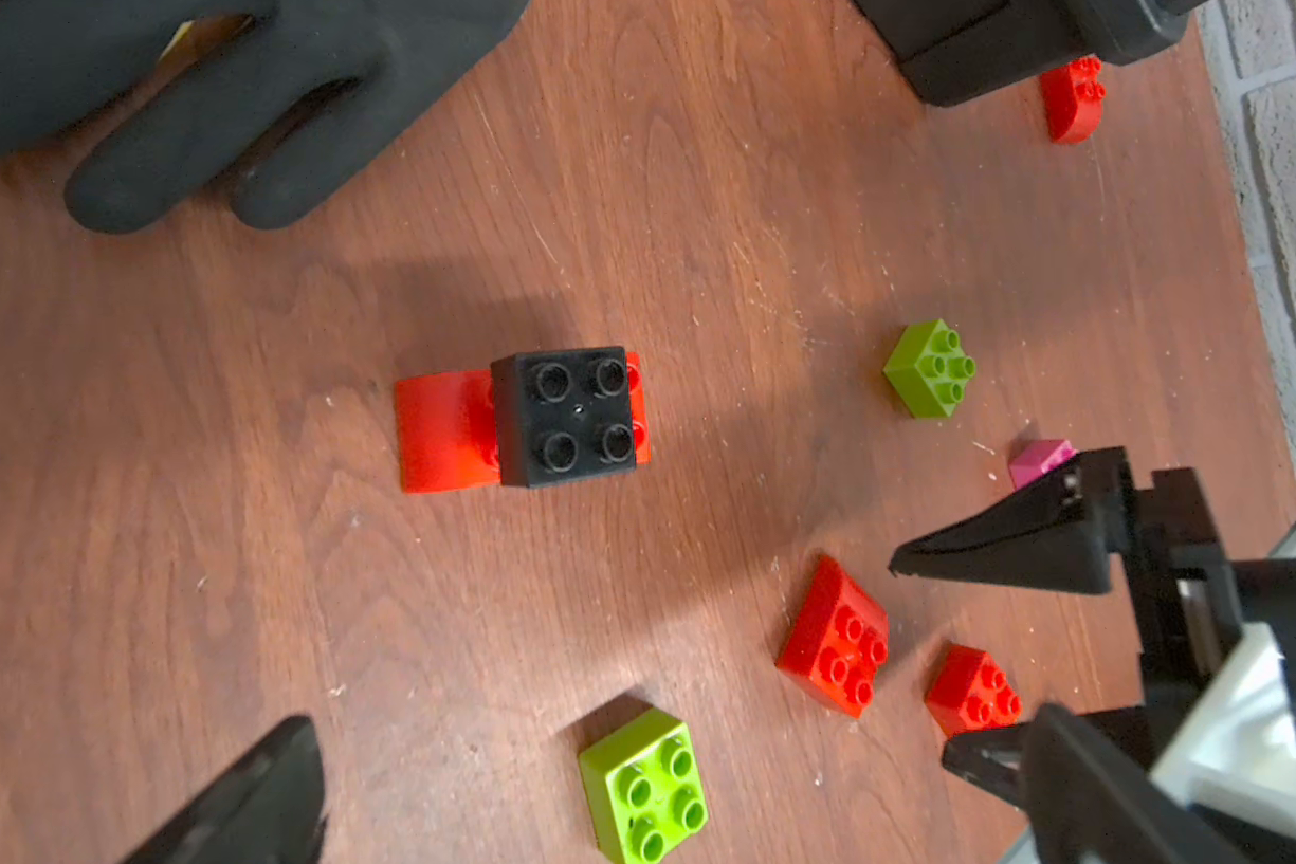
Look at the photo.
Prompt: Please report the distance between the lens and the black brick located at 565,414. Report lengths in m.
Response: Approx. 0.184 m

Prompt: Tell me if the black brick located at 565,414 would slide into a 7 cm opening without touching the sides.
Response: Yes

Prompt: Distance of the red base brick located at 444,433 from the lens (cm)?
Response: Approx. 20.4 cm

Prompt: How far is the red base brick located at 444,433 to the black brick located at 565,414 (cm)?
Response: Approx. 4.4 cm

